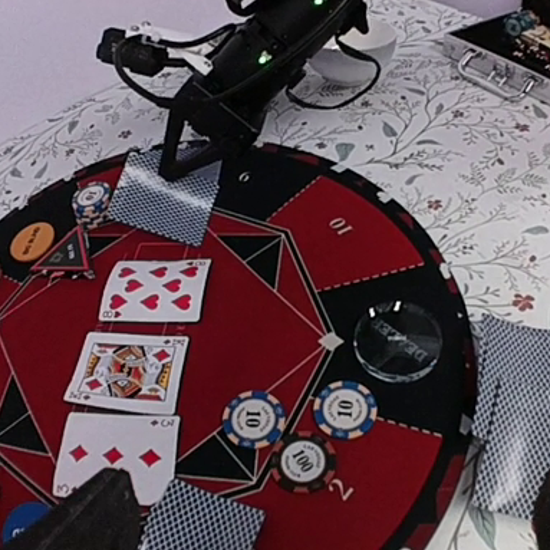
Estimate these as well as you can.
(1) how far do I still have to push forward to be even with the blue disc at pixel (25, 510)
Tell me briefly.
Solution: 8.5 cm ahead.
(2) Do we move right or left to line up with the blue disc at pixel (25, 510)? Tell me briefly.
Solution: Should be left.
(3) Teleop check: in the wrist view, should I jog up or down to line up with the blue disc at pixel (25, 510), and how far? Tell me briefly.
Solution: I'd say 16.7 cm down.
